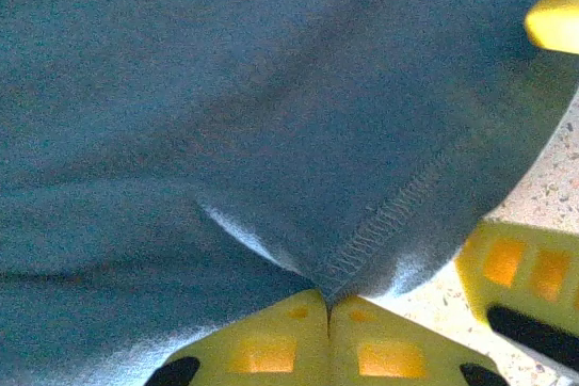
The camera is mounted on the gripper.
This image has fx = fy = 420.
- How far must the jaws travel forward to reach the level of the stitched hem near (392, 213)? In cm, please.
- About 5 cm
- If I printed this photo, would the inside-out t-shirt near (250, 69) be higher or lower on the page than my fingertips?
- Higher
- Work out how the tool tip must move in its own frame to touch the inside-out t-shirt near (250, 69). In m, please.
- 0.03 m left, then 0.04 m up, then 0.08 m forward
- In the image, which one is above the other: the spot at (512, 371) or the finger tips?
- The finger tips
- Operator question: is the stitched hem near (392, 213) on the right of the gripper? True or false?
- True
